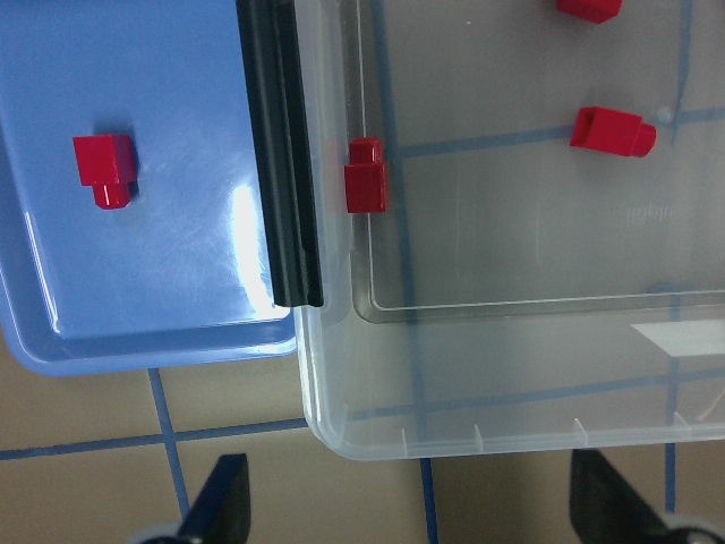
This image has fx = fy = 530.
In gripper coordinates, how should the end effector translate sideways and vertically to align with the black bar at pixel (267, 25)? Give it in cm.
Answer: The gripper should go 5.8 cm to the left and 16.2 cm up.
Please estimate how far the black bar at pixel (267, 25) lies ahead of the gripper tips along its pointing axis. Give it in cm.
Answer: 10.0 cm in the pointing direction.
